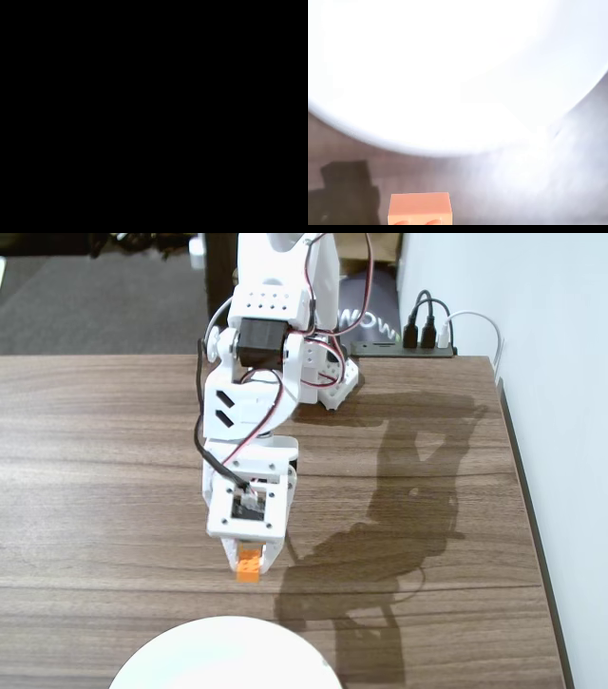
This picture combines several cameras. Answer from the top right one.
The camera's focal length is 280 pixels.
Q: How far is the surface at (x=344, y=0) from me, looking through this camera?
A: 12.2 centimetres
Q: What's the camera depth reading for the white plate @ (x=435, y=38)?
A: 13.4 centimetres
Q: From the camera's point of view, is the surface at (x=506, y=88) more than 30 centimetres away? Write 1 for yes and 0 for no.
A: 0
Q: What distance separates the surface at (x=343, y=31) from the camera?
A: 12.0 centimetres
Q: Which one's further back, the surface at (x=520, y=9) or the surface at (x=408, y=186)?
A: the surface at (x=520, y=9)
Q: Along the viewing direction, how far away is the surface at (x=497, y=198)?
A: 13.4 centimetres
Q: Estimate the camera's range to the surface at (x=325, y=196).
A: 11.5 centimetres
